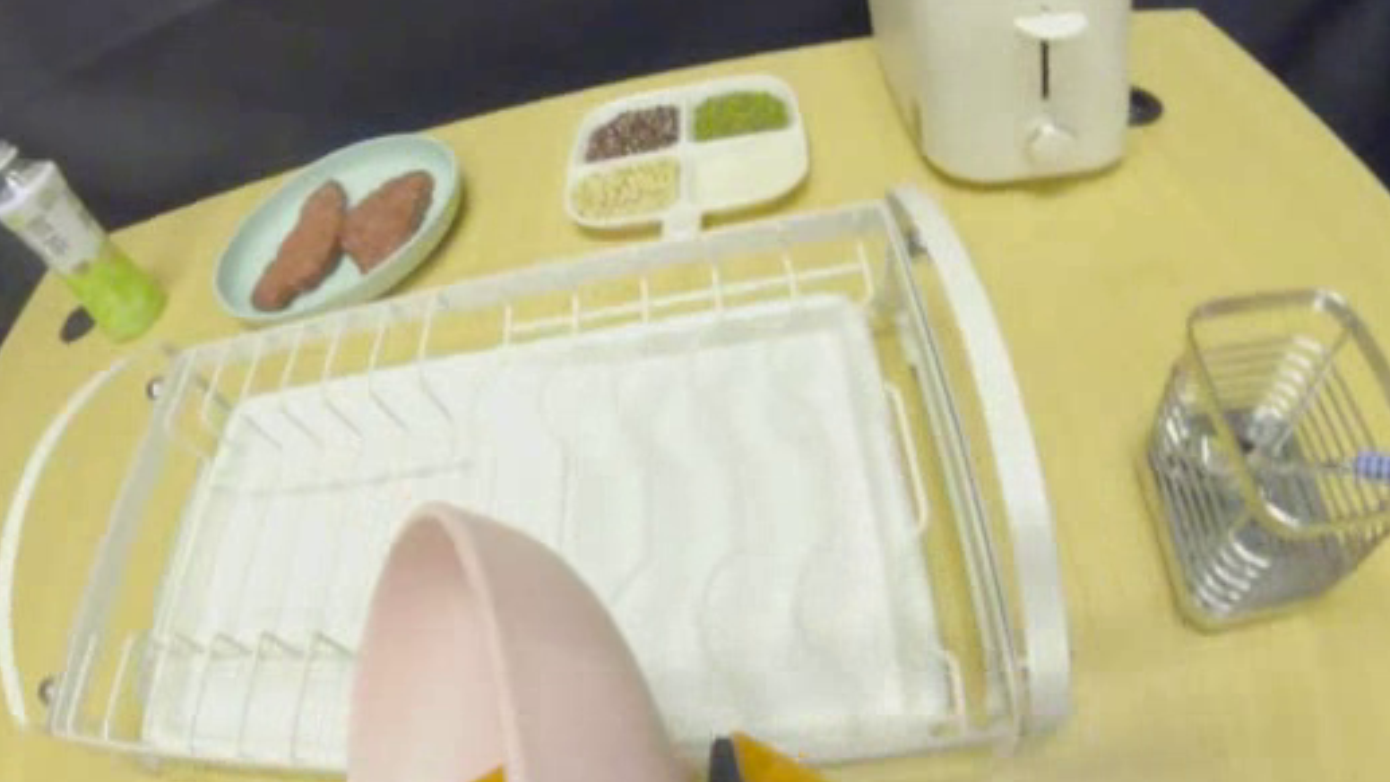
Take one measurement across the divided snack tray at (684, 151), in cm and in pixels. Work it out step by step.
True size ≈ 16.6 cm
Edges: (565, 182), (809, 138)
Size in pixels = √((809 − 565)² + (182 − 138)²) = 248 px
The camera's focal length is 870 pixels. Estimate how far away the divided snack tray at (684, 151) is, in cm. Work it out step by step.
Distance from the camera = focal length × true size ÷ size in pixels = 870 × 16.6 ÷ 248 = 58.2 cm
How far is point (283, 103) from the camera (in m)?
0.72
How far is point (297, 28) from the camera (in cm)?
65.5
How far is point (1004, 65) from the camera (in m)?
0.39
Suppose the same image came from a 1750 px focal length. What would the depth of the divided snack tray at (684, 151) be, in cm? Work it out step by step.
Distance from the camera = focal length × true size ÷ size in pixels = 1750 × 16.6 ÷ 248 = 117.1 cm
